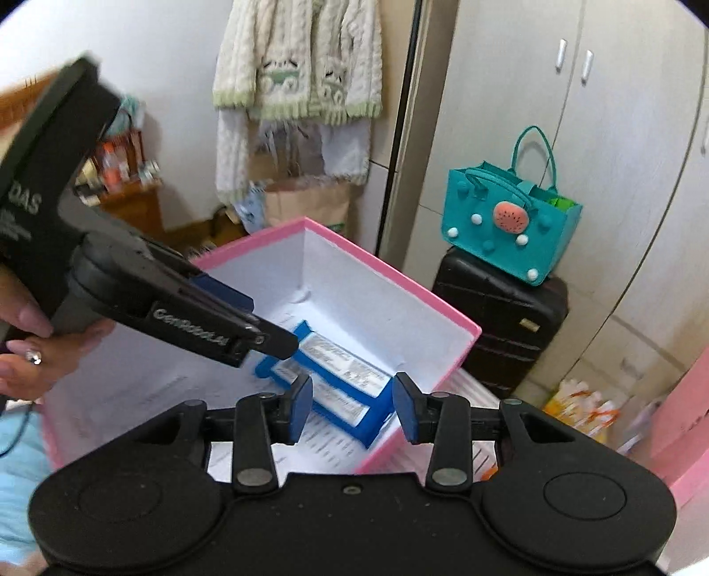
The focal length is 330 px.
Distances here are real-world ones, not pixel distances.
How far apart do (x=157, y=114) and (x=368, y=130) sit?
0.923m

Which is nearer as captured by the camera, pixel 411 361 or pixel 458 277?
pixel 411 361

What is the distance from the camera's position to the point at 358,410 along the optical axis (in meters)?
0.278

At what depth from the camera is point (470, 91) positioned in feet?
2.384

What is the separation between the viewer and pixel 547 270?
666mm

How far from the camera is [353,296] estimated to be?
0.323 metres

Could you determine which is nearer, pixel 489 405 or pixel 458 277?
pixel 489 405

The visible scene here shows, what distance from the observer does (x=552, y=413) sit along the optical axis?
0.861 metres

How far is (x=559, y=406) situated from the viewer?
853 mm

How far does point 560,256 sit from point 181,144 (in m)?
1.555

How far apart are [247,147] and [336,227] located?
0.463m

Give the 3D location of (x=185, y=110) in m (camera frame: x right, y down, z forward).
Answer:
(-0.739, -0.886, 1.138)

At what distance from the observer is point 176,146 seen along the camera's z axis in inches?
48.16

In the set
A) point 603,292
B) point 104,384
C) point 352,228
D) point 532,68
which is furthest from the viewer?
point 352,228

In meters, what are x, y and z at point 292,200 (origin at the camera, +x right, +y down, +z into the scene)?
(-0.207, -0.384, 1.107)

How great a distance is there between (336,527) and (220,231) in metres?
1.788

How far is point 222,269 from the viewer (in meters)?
0.279

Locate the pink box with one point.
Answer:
[390,266]
